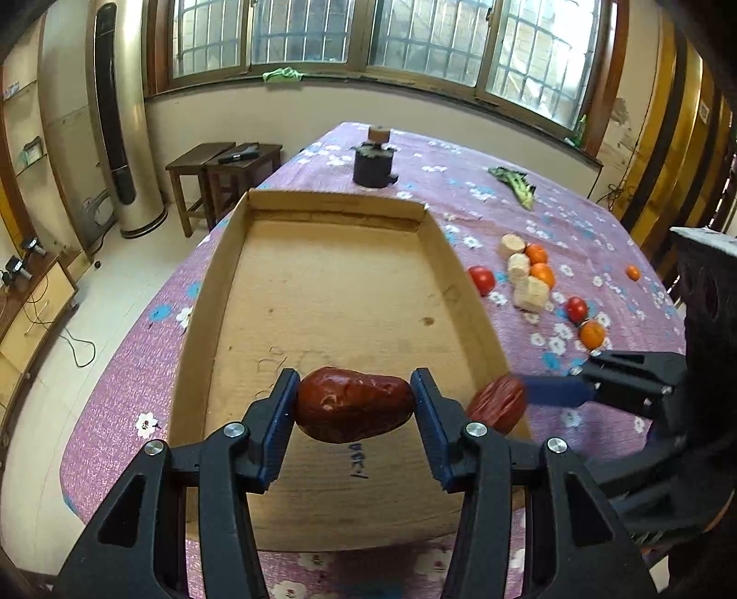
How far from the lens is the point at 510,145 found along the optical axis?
1.098 metres

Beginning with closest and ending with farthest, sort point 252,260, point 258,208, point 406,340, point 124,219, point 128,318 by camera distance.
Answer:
point 406,340
point 252,260
point 258,208
point 128,318
point 124,219

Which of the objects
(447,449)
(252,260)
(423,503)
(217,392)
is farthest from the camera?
(252,260)

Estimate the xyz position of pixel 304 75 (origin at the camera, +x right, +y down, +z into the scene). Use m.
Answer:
(-0.246, -1.102, 1.046)

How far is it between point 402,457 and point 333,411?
9.2 centimetres

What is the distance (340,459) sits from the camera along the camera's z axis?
0.493 ft

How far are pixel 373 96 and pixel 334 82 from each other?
0.202 metres

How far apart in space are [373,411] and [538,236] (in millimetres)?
432

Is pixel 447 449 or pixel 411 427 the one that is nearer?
pixel 447 449

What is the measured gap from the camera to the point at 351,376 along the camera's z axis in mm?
104

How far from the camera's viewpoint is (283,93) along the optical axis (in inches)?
44.28

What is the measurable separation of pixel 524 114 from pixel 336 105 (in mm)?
963

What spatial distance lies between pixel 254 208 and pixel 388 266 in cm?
15.5

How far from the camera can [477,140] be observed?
3.720 feet

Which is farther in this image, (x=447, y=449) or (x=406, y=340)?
(x=406, y=340)

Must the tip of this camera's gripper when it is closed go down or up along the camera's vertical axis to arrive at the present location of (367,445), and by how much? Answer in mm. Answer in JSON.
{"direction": "down", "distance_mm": 53}

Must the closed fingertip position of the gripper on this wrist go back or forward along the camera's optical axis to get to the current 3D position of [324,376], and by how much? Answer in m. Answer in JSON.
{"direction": "back", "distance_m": 0.027}

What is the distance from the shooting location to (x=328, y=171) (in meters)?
0.417

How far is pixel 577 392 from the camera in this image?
0.111 m

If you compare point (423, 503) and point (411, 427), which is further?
point (411, 427)

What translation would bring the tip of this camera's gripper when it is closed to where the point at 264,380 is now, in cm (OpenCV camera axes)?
(-5.9, 1.7, 4.6)

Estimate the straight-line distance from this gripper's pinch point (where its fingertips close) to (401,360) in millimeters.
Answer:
82

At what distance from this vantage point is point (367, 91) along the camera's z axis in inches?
42.36

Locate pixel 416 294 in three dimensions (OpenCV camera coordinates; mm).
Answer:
(56, -7, 256)

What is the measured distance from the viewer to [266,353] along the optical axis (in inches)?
7.48

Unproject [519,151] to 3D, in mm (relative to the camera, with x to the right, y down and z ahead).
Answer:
(829, -757, 1105)

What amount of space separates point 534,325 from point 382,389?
0.757 feet
